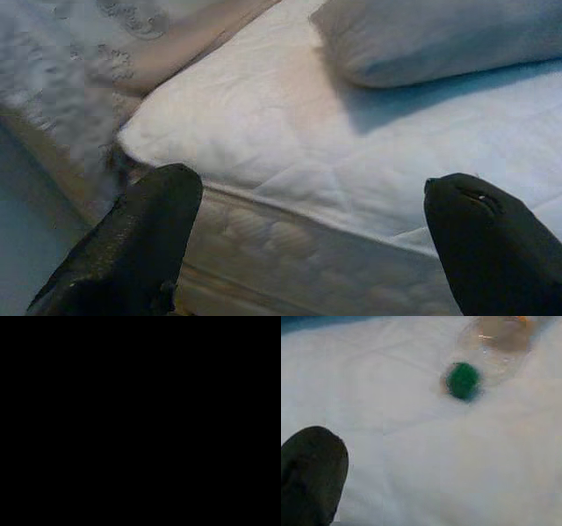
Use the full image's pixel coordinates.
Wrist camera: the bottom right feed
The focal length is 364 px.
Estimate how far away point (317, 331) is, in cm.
42.3
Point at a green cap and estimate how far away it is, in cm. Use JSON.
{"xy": [463, 379], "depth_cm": 31.5}
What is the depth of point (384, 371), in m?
0.365
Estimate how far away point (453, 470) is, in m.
0.286
